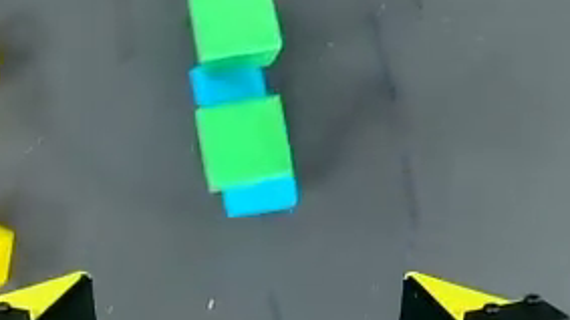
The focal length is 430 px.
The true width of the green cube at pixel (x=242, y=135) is 31 mm.
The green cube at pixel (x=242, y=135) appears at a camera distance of 150 mm.
